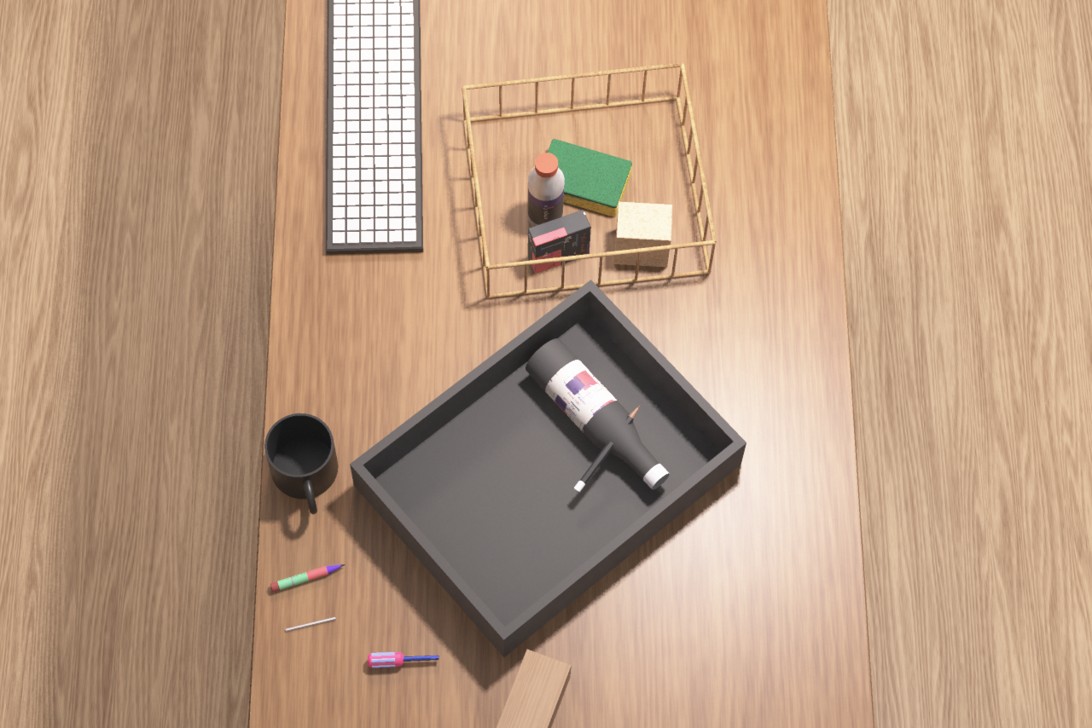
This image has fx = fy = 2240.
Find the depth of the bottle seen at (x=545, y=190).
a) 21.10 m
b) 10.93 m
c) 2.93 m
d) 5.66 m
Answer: c
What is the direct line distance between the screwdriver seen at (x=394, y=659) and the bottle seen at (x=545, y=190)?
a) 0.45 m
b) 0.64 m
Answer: b
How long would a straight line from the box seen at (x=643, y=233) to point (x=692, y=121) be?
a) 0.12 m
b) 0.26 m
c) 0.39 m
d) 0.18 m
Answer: d
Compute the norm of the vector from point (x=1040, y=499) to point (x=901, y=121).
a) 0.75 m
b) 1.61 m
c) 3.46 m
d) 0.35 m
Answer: a
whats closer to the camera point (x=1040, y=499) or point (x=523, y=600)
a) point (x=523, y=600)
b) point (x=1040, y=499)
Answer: a
